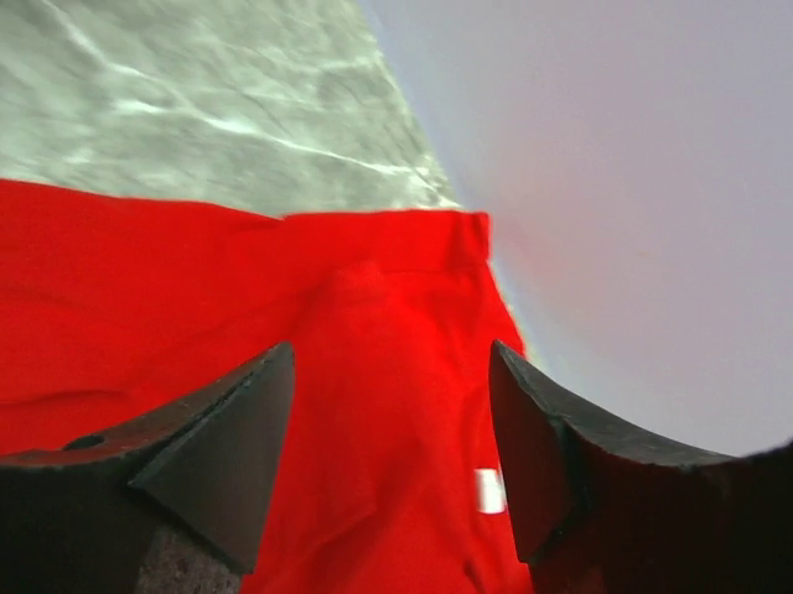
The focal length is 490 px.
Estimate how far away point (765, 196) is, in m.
0.225
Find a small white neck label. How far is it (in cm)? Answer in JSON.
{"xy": [491, 491], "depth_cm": 30.4}
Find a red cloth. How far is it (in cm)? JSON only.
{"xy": [133, 300], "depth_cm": 19.3}
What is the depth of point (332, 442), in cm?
24.5
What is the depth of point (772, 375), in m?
0.277
